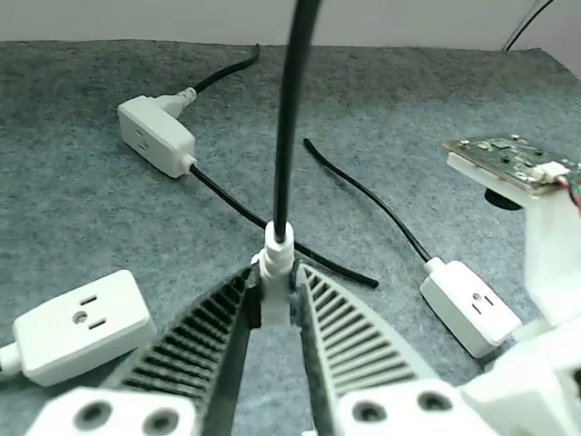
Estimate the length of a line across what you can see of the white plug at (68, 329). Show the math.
Physical size ≈ 3.2 cm
Edge pixels: (55, 298), (86, 371)
Size in pixels = sqrt((86 - 55)^2 + (371 - 298)^2) = 79 px
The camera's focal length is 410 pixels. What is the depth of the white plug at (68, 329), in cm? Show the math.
Distance from the camera = focal length * physical size / size in pixels = 410 * 3.2 / 79 = 16.6 cm
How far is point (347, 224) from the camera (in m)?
0.269
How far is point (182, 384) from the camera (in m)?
0.083
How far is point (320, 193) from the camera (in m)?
0.283
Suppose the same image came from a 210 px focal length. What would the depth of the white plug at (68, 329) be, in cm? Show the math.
Distance from the camera = focal length * physical size / size in pixels = 210 * 3.2 / 79 = 8.5 cm
